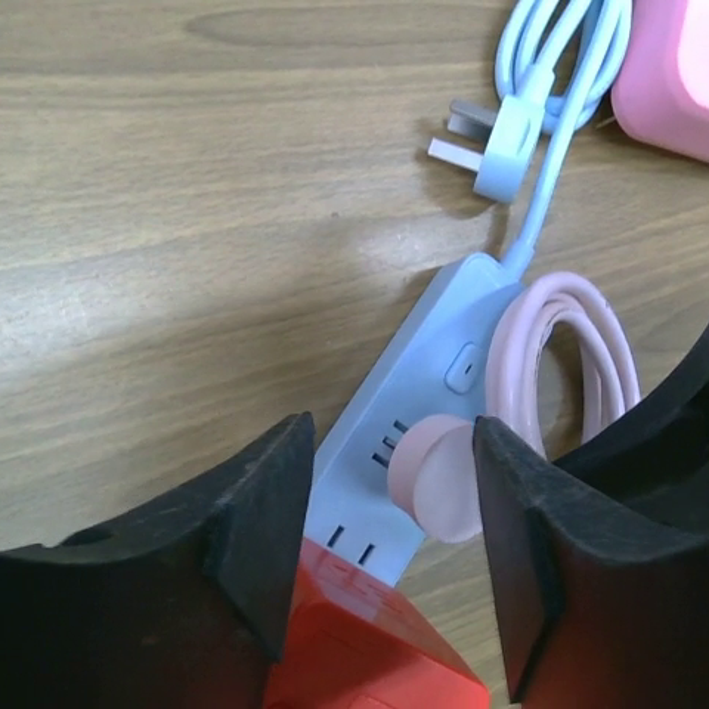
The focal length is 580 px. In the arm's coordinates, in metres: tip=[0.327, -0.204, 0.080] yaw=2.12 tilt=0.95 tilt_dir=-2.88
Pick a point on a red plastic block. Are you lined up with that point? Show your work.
Red plastic block: pixel (361, 650)
Spot straight below the gripper: (348, 412)
Offset right in the picture ≈ -0.014 m (measured parallel to the ground, though from here the point appears right of the landing spot)
Offset up in the picture ≈ -0.049 m
Picture right, in the arm's axes = (cos(yaw), sin(yaw)) = (cos(2.12), sin(2.12)) = (-0.522, 0.853)
Picture up, in the arm's axes = (-sin(yaw), cos(yaw)) = (-0.853, -0.522)
Move = offset right × picture right + offset up × picture up = -0.014 × (-0.522, 0.853) + (-0.049) × (-0.853, -0.522) = (0.049, 0.014) m
Goal = tip + move = (0.327, -0.204) + (0.049, 0.014) = (0.376, -0.190) m
Length of the move = √(0.049² + 0.014²) = 0.051 m
Lined up (within 0.02 m)? 0.051 ≥ 0.02, so no
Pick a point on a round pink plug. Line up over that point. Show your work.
Round pink plug: pixel (439, 480)
Spot straight below the gripper: (348, 412)
Offset right in the picture ≈ 0.018 m
Offset up in the picture ≈ -0.018 m
Picture right, in the arm's axes = (cos(yaw), sin(yaw)) = (cos(2.12), sin(2.12)) = (-0.522, 0.853)
Picture up, in the arm's axes = (-sin(yaw), cos(yaw)) = (-0.853, -0.522)
Move = offset right × picture right + offset up × picture up = 0.018 × (-0.522, 0.853) + (-0.018) × (-0.853, -0.522) = (0.006, 0.025) m
Goal = tip + move = (0.327, -0.204) + (0.006, 0.025) = (0.333, -0.179) m
Length of the move = √(0.006² + 0.025²) = 0.026 m
Lined up to begin with (within 0.02 m)? 0.026 ≥ 0.02, so no
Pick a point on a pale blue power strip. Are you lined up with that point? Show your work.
Pale blue power strip: pixel (412, 377)
Spot straight below the gripper: (348, 412)
Offset right in the picture ≈ 0.020 m
Offset up in the picture ≈ 0.011 m
Picture right, in the arm's axes = (cos(yaw), sin(yaw)) = (cos(2.12), sin(2.12)) = (-0.522, 0.853)
Picture up, in the arm's axes = (-sin(yaw), cos(yaw)) = (-0.853, -0.522)
Move = offset right × picture right + offset up × picture up = 0.020 × (-0.522, 0.853) + 0.011 × (-0.853, -0.522) = (-0.020, 0.011) m
Goal = tip + move = (0.327, -0.204) + (-0.020, 0.011) = (0.307, -0.193) m
Length of the move = √((-0.020)² + 0.011²) = 0.023 m
Lined up (within 0.02 m)? 0.023 ≥ 0.02, so no
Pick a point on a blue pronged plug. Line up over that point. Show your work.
Blue pronged plug: pixel (508, 155)
Spot straight below the gripper: (348, 412)
Offset right in the picture ≈ 0.055 m
Offset up in the picture ≈ 0.088 m
Picture right, in the arm's axes = (cos(yaw), sin(yaw)) = (cos(2.12), sin(2.12)) = (-0.522, 0.853)
Picture up, in the arm's axes = (-sin(yaw), cos(yaw)) = (-0.853, -0.522)
Move = offset right × picture right + offset up × picture up = 0.055 × (-0.522, 0.853) + 0.088 × (-0.853, -0.522) = (-0.104, 0.001) m
Goal = tip + move = (0.327, -0.204) + (-0.104, 0.001) = (0.223, -0.203) m
Length of the move = √((-0.104)² + 0.001²) = 0.104 m
Lined up to begin with (within 0.02 m)? 0.104 ≥ 0.02, so no
